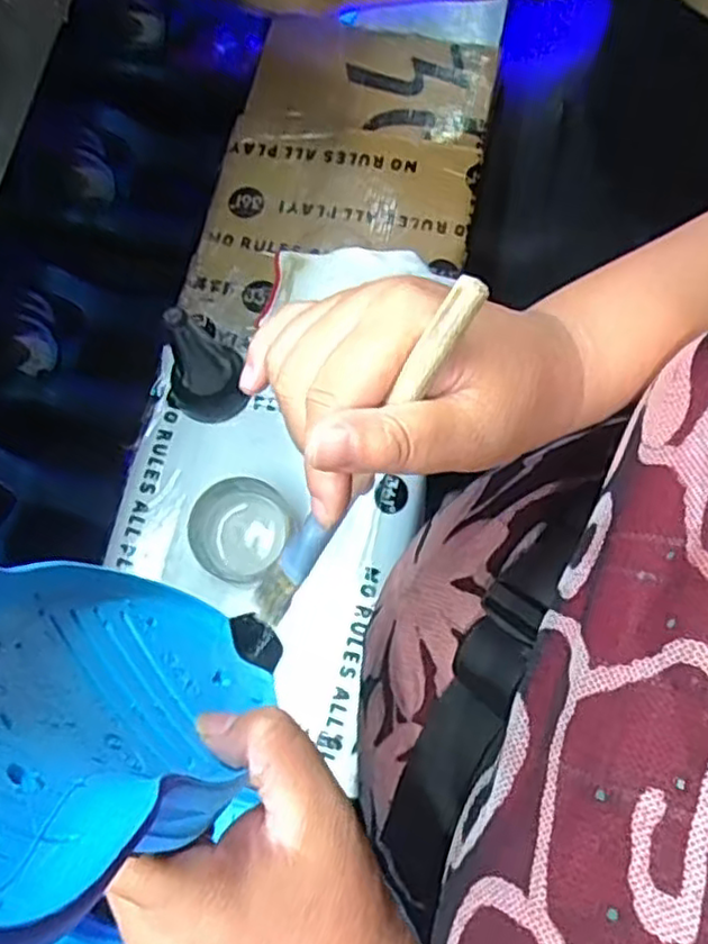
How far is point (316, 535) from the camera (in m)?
0.259
